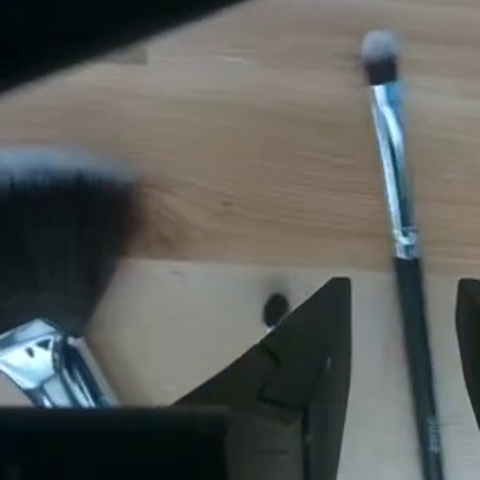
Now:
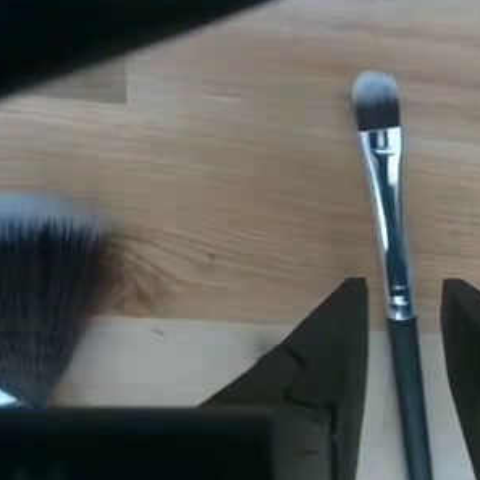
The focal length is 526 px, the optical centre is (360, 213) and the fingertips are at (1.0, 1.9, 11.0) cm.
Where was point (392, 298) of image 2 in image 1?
[398, 238]
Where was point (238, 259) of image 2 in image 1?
[251, 207]
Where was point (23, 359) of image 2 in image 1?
[62, 294]
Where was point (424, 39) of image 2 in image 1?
[426, 2]
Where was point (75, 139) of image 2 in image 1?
[102, 98]
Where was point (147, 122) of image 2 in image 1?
[168, 81]
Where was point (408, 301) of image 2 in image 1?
[412, 241]
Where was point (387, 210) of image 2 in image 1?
[391, 163]
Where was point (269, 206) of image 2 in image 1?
[281, 157]
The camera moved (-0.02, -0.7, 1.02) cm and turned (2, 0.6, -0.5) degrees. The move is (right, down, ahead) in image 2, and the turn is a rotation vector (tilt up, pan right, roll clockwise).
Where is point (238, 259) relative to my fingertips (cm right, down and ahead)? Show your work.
Match in image 1: (251, 207)
Lens distortion: small
Without the rotation = (251, 207) rotated by (-2, -0.6, 0.5) degrees = (245, 224)
Shift in y = 224 - 259 = -35 px
Pixels from centre = 224 - 213 = 11 px
Depth = (focal length · move down - pixels from centre · move ahead) / shift = (526 · (-0.7) - 11 · 1.02) / (-35) = (-368.2 - 11.22) / (-35) = -379.42 / (-35) = 10.8 cm
Right of the camera = (x - centre x) · depth / focal length = (238 - 360) · 10.8 / 526 = -2.5 cm
Down from the camera = (y - centre y) · depth / focal length = (259 - 213) · 10.8 / 526 = 0.9 cm
Offset = (right, down, depth) - fingertips = (-2.5, 0.9, 10.8) - (1.0, 1.9, 11.0) = (-3.5, -1.0, -0.2) cm
Between the fingers? maybe
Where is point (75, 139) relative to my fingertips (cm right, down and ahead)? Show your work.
Match in image 1: (102, 98)
Lens distortion: small
Without the rotation = (102, 98) rotated by (-2, -0.6, 0.5) degrees = (98, 114)
Shift in y = 114 - 139 = -25 px
Pixels from centre = 114 - 213 = -99 px
Depth = (focal length · move down - pixels from centre · move ahead) / shift = (526 · (-0.7) - (-99) · 1.02) / (-25) = (-368.2 - (-100.98)) / (-25) = -267.22 / (-25) = 10.7 cm
Right of the camera = (x - centre x) · depth / focal length = (75 - 360) · 10.7 / 526 = -5.8 cm
Down from the camera = (y - centre y) · depth / focal length = (139 - 213) · 10.7 / 526 = -1.5 cm
Offset = (right, down, depth) - fingertips = (-5.8, -1.5, 10.7) - (1.0, 1.9, 11.0) = (-6.8, -3.4, -0.3) cm
Between the fingers? no
